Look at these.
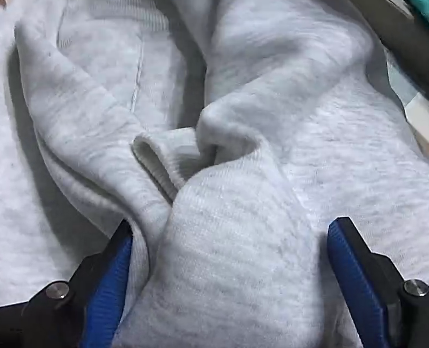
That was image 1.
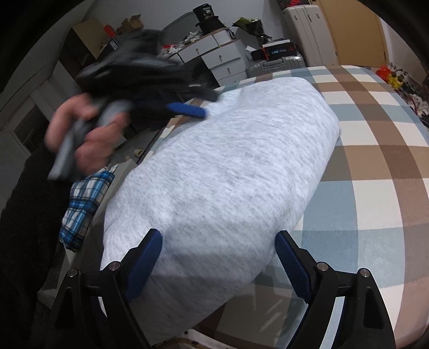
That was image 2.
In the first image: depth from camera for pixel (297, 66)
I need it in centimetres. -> Roughly 12.4 centimetres.
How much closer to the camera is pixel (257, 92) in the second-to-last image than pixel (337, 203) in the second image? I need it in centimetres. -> 2.8 centimetres.
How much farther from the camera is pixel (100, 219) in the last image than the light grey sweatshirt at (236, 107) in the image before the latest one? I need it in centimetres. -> 21.4 centimetres.
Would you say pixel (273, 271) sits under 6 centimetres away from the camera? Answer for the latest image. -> No.
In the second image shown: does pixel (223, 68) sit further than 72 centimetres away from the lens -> Yes.
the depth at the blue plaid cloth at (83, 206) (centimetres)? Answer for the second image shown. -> Roughly 30.9 centimetres.
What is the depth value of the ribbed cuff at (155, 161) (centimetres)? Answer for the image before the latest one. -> Roughly 12.0 centimetres.
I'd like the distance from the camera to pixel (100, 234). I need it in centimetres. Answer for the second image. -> Roughly 30.9 centimetres.
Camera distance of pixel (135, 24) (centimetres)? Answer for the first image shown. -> Roughly 20.4 centimetres.
